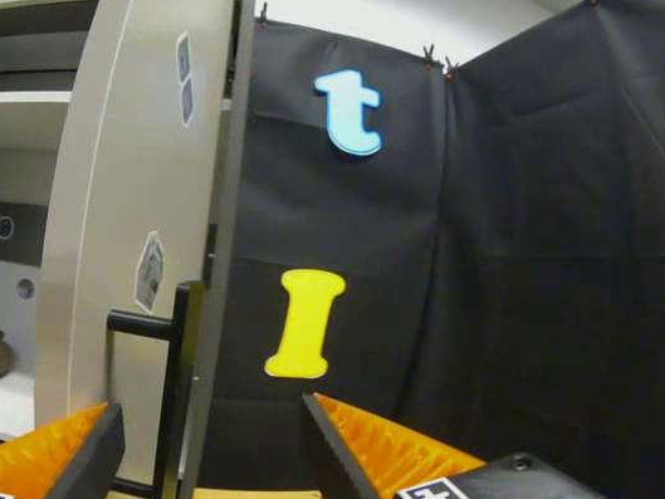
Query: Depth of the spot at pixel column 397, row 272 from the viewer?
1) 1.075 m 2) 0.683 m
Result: 1)
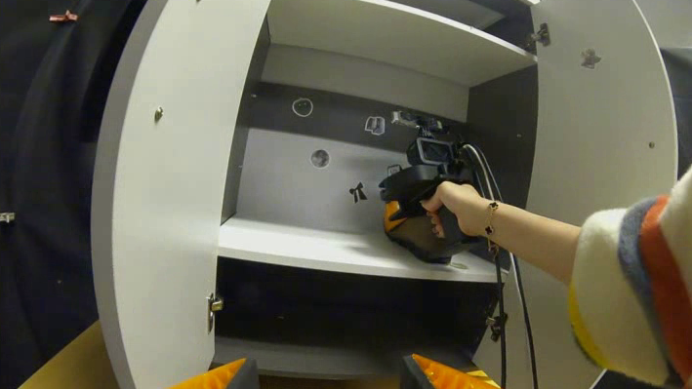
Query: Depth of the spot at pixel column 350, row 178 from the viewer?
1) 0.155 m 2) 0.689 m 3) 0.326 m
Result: 2)
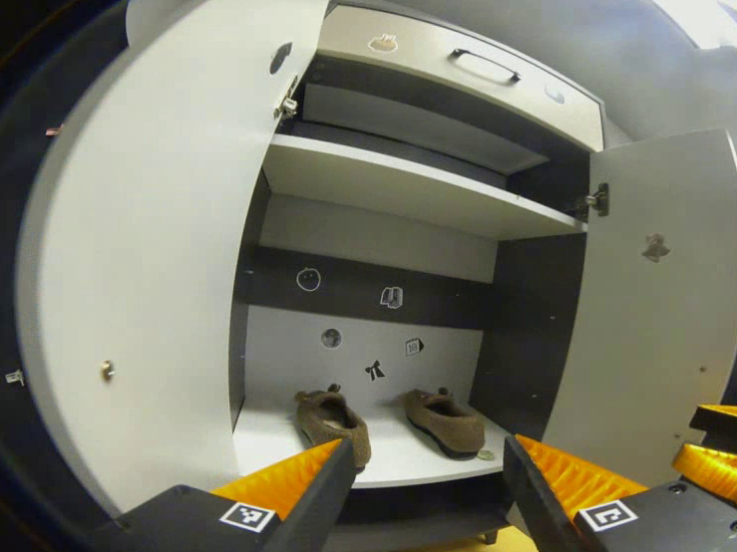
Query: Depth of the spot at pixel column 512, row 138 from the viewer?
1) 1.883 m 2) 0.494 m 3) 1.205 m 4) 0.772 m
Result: 2)
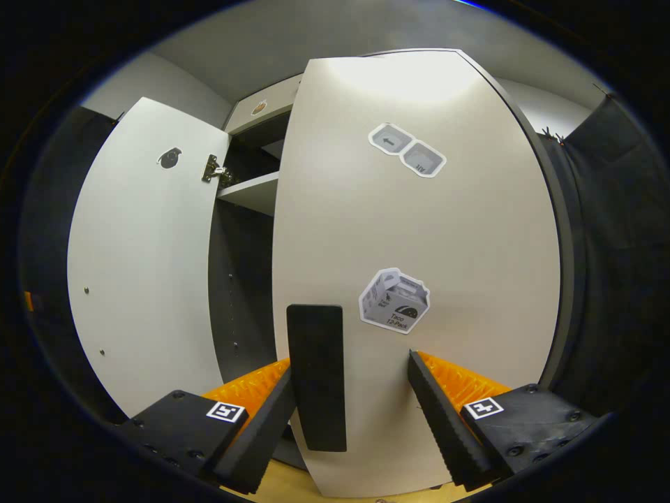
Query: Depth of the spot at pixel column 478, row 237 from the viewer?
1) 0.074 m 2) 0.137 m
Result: 2)
